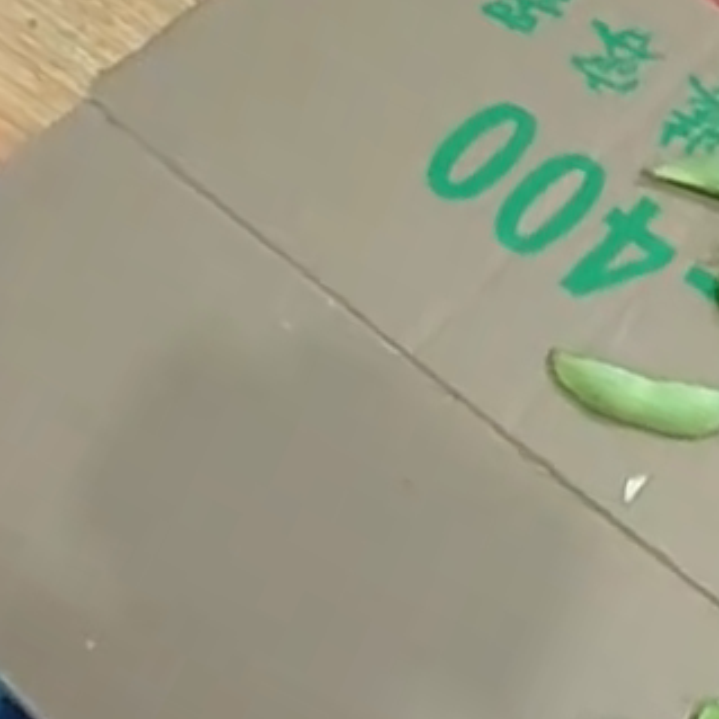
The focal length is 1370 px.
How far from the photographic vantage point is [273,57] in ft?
1.247

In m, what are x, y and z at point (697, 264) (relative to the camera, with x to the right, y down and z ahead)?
(0.085, -0.024, 0.339)

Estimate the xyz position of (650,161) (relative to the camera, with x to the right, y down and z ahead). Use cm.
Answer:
(7.6, -5.2, 35.2)

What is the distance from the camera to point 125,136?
37.0 centimetres

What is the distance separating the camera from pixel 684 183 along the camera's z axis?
0.344 metres

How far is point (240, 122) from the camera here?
14.55 inches

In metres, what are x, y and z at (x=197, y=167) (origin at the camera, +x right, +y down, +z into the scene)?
(-0.042, -0.051, 0.363)

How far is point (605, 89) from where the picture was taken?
0.364m

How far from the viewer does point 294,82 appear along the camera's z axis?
376 millimetres

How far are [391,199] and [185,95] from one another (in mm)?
66

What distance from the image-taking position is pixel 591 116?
0.361m

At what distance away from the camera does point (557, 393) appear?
1.072ft

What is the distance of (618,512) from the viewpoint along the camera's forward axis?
0.313m
